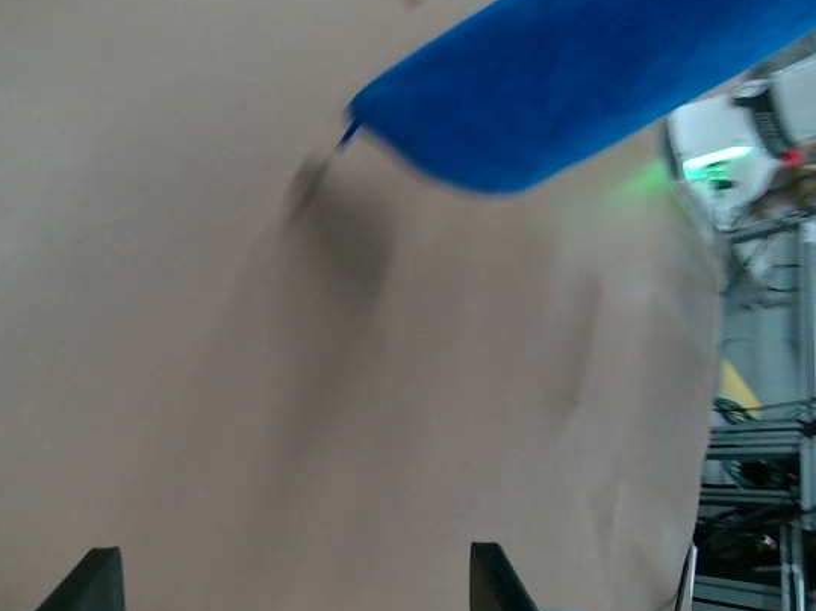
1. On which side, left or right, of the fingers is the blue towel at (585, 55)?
right
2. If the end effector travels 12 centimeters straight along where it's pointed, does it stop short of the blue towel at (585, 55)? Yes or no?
yes
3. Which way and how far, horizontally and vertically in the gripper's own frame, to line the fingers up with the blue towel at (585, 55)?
right: 14.9 centimeters, up: 20.4 centimeters
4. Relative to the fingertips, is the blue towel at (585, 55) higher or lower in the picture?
higher
